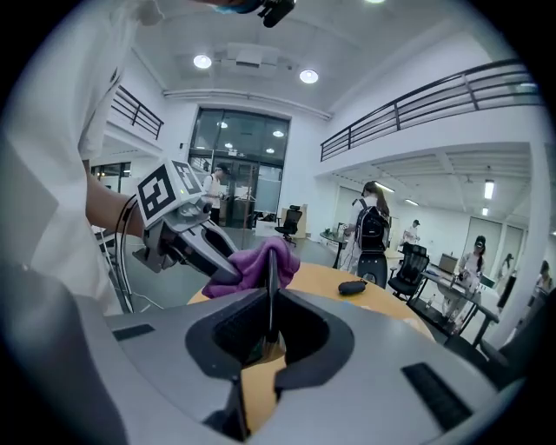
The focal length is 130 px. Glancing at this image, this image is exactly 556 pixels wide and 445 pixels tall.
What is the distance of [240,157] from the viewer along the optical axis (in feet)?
13.02

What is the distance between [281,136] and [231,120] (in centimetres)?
177.7

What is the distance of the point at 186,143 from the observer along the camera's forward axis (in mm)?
3234

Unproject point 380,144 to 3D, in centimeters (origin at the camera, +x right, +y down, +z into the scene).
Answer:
(198.4, -148.3, 184.3)

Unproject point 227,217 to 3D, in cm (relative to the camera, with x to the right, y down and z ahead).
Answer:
(-164.8, -19.6, 431.1)

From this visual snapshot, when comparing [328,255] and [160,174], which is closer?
[160,174]

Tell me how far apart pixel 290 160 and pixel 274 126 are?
1.39 metres

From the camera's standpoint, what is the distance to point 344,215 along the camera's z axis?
16.084ft

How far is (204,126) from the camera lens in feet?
11.33

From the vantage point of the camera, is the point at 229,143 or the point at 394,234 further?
the point at 394,234

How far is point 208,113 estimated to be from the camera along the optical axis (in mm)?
3363

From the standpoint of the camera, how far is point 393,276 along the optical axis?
74.52 inches

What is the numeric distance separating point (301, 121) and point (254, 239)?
4.25 m

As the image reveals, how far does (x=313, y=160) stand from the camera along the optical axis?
420.2 cm

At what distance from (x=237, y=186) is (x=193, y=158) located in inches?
69.70

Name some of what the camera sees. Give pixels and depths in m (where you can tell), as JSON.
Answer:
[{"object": "cloth", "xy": [254, 268], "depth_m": 0.160}, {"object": "calculator", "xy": [271, 299]}]

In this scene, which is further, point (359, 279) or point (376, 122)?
point (376, 122)

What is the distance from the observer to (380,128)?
1.92m
